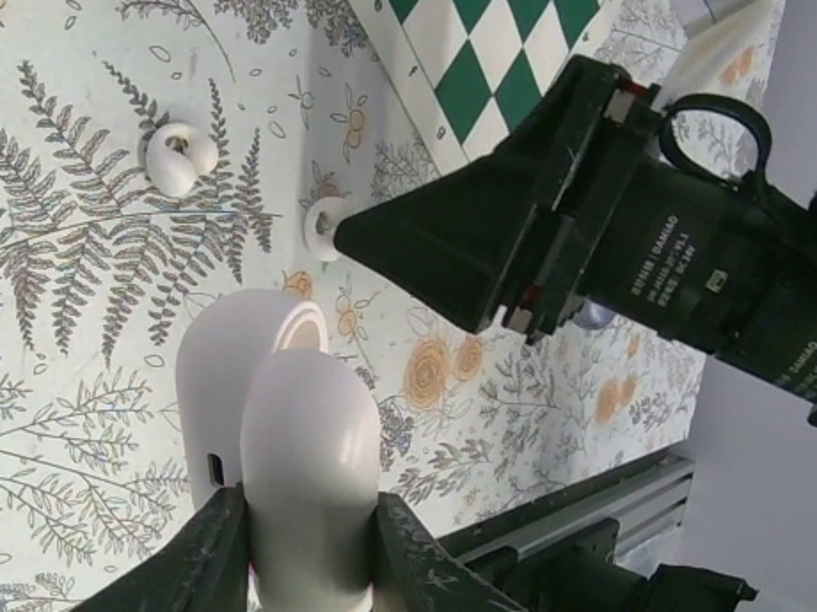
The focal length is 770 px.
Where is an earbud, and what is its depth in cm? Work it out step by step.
Position in the image: (182, 151)
Opposite edges: (154, 135), (197, 178)
Size in the image = sqrt((197 - 154)**2 + (178 - 135)**2) = 61 px
Real size ~ 2.0 cm
Distance = focal length * real size / size in the image = 770 * 2.0 / 61 = 25.2 cm
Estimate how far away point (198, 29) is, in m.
0.271
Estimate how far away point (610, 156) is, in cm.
25.5
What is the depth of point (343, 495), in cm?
12.3
